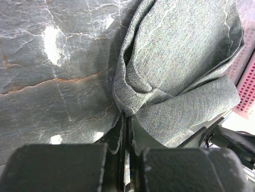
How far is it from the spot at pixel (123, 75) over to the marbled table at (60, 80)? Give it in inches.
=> 1.9
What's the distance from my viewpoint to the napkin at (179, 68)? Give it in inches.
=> 7.6
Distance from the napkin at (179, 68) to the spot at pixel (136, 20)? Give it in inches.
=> 3.9
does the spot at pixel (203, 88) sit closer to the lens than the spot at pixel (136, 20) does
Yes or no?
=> no
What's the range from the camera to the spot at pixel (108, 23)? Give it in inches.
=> 4.1
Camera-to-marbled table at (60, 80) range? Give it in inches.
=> 3.9
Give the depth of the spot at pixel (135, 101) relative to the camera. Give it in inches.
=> 5.1
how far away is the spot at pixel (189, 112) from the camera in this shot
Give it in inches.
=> 7.2
